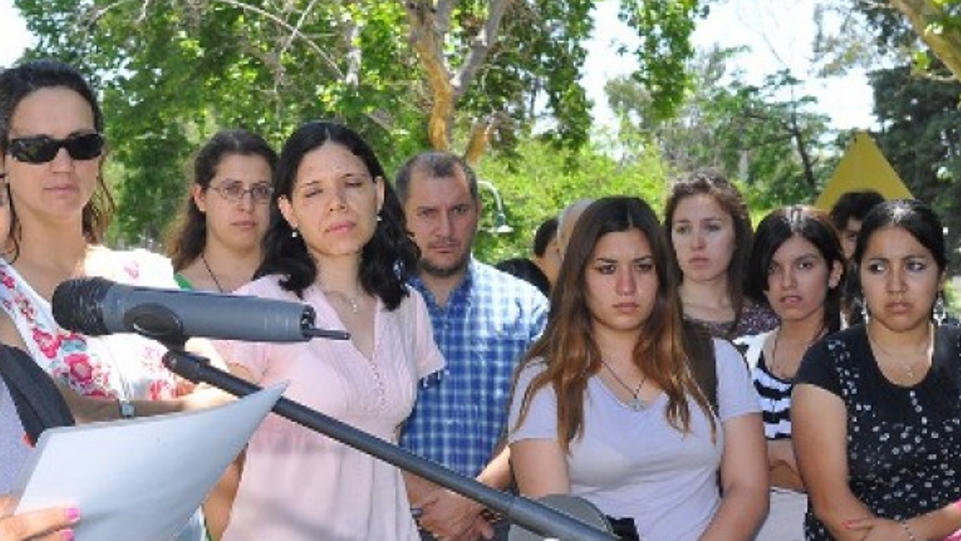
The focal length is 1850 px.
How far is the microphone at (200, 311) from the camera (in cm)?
244.1
